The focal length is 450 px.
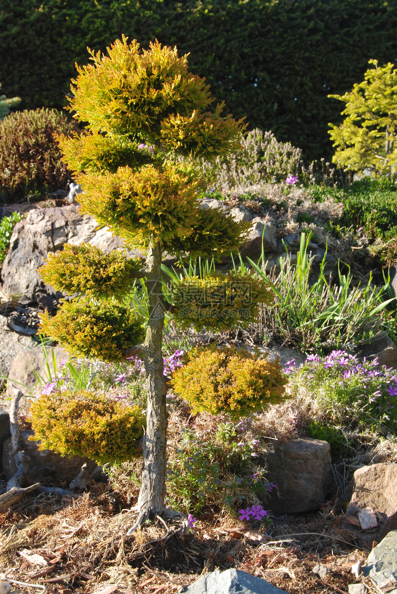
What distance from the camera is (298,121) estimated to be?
9842 mm

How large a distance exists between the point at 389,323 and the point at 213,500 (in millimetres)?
3066

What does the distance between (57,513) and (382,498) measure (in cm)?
208

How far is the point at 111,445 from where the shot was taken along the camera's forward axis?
2539 mm

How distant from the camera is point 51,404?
2696 mm

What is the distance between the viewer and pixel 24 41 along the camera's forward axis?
336 inches

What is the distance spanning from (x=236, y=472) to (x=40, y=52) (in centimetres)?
862

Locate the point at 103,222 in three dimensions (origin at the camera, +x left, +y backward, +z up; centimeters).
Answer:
(46, -217, 36)

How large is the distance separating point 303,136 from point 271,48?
1.96m

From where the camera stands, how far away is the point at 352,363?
12.9ft

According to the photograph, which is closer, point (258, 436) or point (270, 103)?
point (258, 436)

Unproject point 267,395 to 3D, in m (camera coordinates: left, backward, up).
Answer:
(-0.36, -2.34, -0.51)

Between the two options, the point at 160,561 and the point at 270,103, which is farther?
the point at 270,103

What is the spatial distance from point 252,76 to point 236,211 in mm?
5690

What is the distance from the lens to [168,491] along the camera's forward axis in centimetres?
299

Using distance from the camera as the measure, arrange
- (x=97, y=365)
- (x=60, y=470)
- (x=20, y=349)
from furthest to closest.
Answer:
(x=20, y=349)
(x=97, y=365)
(x=60, y=470)

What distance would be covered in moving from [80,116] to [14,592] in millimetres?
2458

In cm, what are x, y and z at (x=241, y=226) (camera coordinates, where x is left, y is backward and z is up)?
(-23, -242, 37)

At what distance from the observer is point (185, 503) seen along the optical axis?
286 cm

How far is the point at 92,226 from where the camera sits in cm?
536

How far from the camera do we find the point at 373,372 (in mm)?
3743

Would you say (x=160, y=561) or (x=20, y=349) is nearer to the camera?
(x=160, y=561)

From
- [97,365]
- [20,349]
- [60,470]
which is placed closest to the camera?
[60,470]
